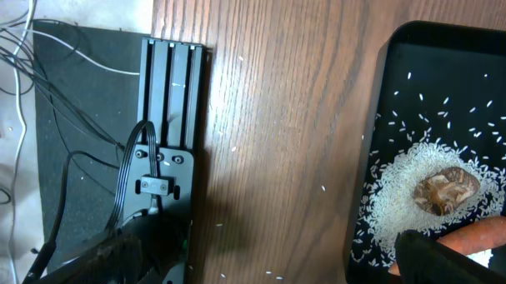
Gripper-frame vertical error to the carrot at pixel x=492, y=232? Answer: down 12.6 centimeters
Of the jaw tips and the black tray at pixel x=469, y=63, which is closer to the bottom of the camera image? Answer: the jaw tips
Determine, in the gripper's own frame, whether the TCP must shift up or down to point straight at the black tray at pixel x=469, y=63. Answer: up
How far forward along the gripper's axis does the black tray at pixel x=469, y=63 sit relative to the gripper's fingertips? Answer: 21.3 centimeters
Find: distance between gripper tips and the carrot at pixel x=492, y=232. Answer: 29.9 centimeters
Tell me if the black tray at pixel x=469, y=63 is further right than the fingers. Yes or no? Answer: yes
